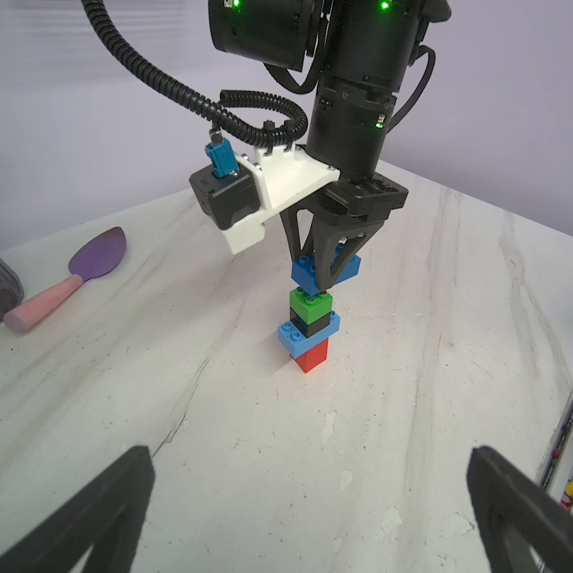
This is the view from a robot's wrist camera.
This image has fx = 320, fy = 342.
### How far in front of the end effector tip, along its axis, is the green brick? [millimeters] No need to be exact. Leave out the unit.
203

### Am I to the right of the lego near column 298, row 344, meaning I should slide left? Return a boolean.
True

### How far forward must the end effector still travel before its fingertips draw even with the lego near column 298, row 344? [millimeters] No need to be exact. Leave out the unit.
210

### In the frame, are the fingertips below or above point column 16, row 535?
Above

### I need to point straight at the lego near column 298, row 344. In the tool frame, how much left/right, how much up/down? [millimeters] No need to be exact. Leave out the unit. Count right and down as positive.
(-19, 118)

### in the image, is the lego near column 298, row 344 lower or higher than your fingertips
Higher

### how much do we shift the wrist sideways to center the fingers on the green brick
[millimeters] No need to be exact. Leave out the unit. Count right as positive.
-6

